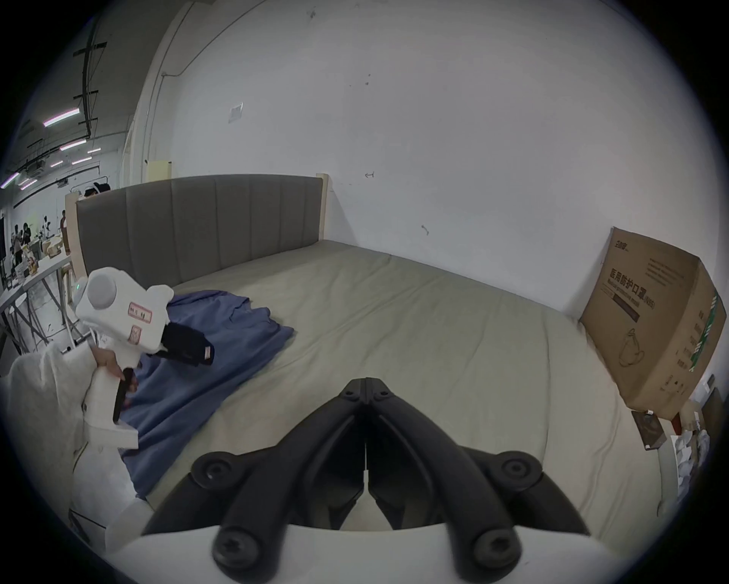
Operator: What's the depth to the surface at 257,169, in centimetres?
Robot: About 131.4 cm.
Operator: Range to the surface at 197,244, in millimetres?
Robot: About 578 mm.
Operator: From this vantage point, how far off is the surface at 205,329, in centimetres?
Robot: About 39.2 cm.
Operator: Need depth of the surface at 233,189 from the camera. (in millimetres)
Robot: About 630 mm.
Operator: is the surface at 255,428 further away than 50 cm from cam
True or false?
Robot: False.
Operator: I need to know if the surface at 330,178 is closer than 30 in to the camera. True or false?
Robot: False.
